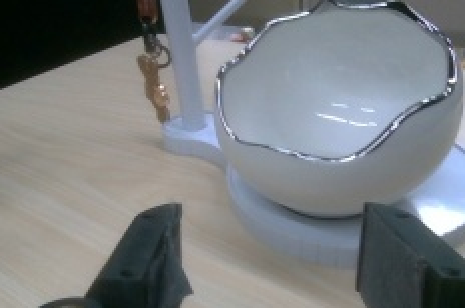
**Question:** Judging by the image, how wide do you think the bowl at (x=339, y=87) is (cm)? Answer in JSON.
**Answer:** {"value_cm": 12.8}

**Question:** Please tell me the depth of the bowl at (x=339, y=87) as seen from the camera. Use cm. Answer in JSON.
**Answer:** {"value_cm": 28.5}

